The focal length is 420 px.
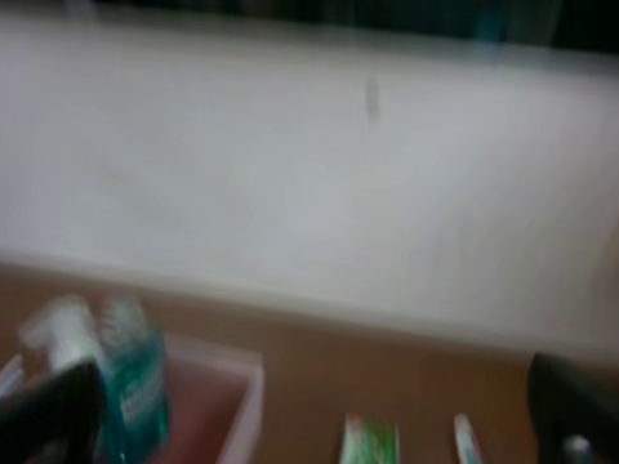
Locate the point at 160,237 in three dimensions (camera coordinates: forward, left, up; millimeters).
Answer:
(664, 238, -9)

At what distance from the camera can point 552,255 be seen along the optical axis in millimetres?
573

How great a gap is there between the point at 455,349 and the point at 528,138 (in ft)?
1.025

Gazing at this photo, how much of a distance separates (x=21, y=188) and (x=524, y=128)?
0.743m

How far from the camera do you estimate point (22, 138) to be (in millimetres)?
621

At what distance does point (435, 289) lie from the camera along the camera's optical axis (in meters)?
0.627

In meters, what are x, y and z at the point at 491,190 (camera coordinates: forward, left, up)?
(0.545, -0.237, 0.055)

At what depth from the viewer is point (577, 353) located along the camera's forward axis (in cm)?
63.8

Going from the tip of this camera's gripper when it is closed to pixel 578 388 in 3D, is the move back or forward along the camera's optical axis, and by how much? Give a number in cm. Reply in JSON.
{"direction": "back", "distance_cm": 1.7}

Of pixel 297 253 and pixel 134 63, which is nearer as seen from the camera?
pixel 134 63

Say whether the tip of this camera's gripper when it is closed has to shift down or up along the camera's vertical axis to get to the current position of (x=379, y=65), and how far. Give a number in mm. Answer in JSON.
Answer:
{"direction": "up", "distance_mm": 235}

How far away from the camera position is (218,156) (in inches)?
23.06

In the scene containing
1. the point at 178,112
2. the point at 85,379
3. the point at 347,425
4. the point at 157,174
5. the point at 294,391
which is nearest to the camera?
the point at 85,379

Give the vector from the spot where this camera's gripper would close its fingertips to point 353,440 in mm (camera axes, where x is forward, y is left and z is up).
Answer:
(340, -48, -182)

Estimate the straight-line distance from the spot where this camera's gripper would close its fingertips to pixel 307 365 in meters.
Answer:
0.486

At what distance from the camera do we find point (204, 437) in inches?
17.54

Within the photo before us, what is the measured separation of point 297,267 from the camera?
0.648m

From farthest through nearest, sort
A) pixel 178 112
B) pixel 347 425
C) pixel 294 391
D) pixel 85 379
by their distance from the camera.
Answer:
pixel 178 112 > pixel 294 391 > pixel 347 425 > pixel 85 379

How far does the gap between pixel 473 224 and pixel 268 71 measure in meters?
0.339

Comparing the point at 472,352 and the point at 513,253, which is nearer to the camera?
the point at 513,253

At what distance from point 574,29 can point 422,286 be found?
371 mm

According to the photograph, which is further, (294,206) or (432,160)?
(294,206)

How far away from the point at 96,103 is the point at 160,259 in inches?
10.04

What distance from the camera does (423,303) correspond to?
0.641 meters

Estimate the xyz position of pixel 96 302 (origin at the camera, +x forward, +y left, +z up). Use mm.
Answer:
(622, 321, -106)

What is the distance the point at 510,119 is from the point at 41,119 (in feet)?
2.101

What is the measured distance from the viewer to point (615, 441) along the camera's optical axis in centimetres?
6.8
